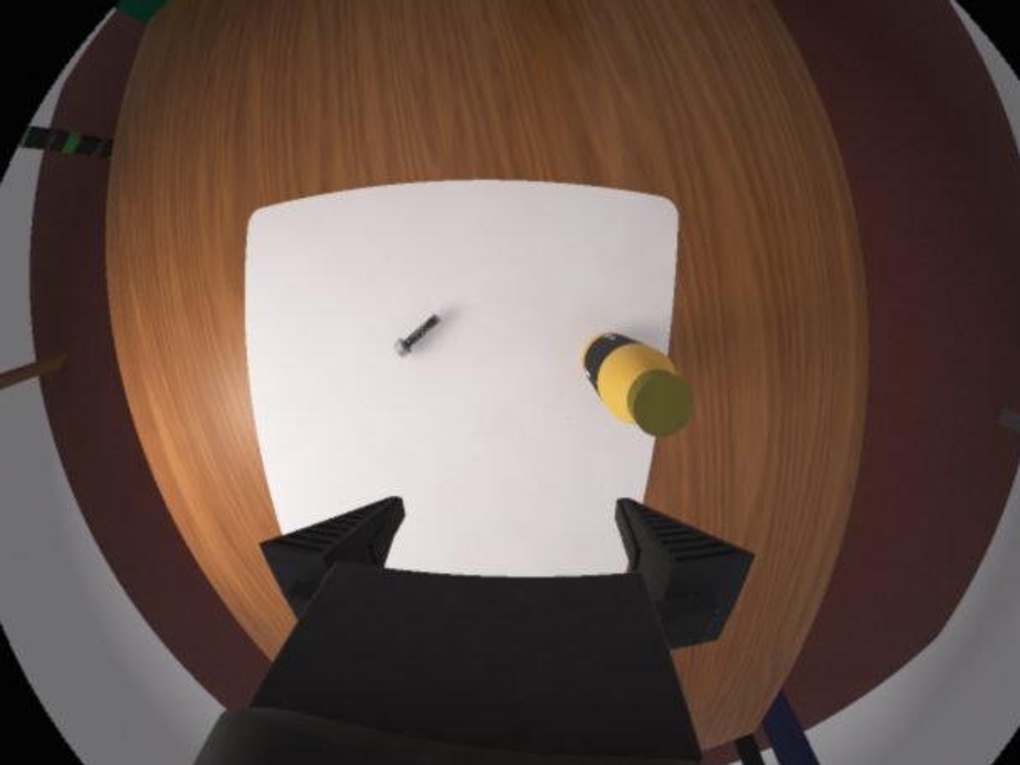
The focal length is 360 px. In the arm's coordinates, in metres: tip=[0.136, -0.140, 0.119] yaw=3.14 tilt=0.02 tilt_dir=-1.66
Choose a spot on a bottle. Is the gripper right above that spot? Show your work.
Bottle: at (649, 392)
Where the gripper would land: (525, 381)
Error right in the image ≈ 0.060 m
Error up in the image ≈ 0.024 m (measured in the arm's xy plane; from this camera angle, the point appears below the landing spot)
Image right, in the arm's axes = (cos(yaw), sin(yaw)) = (cos(3.14), sin(3.14)) = (-1.000, 0.002)
Image up, in the arm's axes = (-sin(yaw), cos(yaw)) = (-0.002, -1.000)
Move = error right × image right + error up × image up = 0.060 × (-1.000, 0.002) + 0.024 × (-0.002, -1.000) = (-0.060, -0.024) m
New position = tip + move = (0.136, -0.140) + (-0.060, -0.024) = (0.076, -0.164) m
Distance to move = √((-0.060)² + (-0.024)²) = 0.065 m
Lined up (within 0.02 m)? 0.065 ≥ 0.02, so no
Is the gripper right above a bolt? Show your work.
Bolt: at (414, 337)
Where the gripper would land: (525, 381)
Error right in the image ≈ -0.086 m
Error up in the image ≈ 0.041 m
Image right, in the arm's axes = (cos(yaw), sin(yaw)) = (cos(3.14), sin(3.14)) = (-1.000, 0.002)
Image up, in the arm's axes = (-sin(yaw), cos(yaw)) = (-0.002, -1.000)
Move = error right × image right + error up × image up = -0.086 × (-1.000, 0.002) + 0.041 × (-0.002, -1.000) = (0.086, -0.041) m
New position = tip + move = (0.136, -0.140) + (0.086, -0.041) = (0.222, -0.181) m
Distance to move = √(0.086² + (-0.041)²) = 0.095 m
Lined up (within 0.02 m)? 0.095 ≥ 0.02, so no
